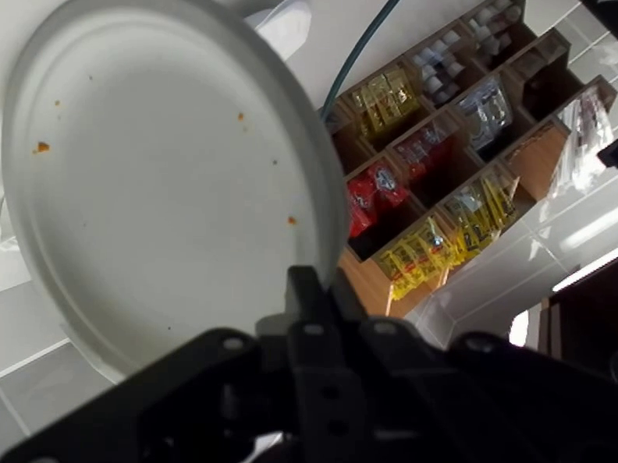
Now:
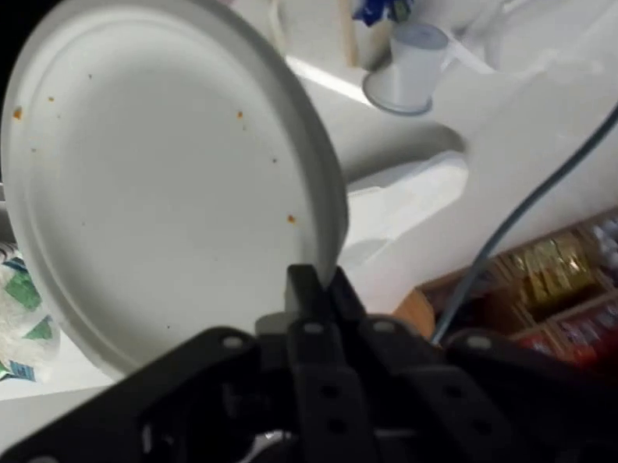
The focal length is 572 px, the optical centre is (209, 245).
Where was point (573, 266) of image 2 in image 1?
[402, 95]
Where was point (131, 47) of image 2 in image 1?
moved
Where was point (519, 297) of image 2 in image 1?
[361, 131]
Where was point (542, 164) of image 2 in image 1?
out of view
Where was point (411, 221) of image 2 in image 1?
hidden
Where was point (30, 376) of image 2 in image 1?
out of view
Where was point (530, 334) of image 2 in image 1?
[373, 162]
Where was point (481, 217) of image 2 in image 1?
[323, 61]
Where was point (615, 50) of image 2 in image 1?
out of view
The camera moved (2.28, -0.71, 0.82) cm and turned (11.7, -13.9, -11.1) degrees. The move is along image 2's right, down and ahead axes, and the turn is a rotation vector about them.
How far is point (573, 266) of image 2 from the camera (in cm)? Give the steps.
Same point in image 1: (402, 95)
Lens distortion: small
Without the rotation = (402, 95) rotated by (-11.7, 13.9, 11.1) degrees = (583, 262)
Disparity in x = 583 - 573 = 10 px
Pixels from centre = 583 - 209 = 374 px
Depth = (focal length × move right - pixels from centre × move ahead) / disparity = (572 × 2.28 - 374 × 0.82) / 10 = (1304.16 - 306.68) / 10 = 997.48 / 10 = 99.7 cm
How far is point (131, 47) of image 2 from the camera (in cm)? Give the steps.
Same point in image 1: it moved, so can't triangulate
Estimated depth ≈ 17.2 cm
